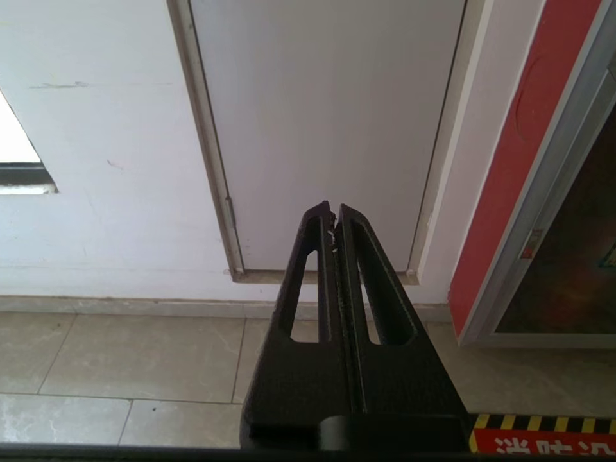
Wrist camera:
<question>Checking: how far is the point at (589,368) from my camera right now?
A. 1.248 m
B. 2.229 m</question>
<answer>A</answer>
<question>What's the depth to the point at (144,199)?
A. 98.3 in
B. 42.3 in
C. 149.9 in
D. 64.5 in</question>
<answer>B</answer>
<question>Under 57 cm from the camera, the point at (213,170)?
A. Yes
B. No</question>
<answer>B</answer>
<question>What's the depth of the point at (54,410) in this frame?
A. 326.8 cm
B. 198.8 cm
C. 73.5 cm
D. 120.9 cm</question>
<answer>D</answer>
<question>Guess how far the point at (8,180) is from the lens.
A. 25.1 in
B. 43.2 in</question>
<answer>B</answer>
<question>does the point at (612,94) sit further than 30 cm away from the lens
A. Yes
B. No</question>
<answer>A</answer>
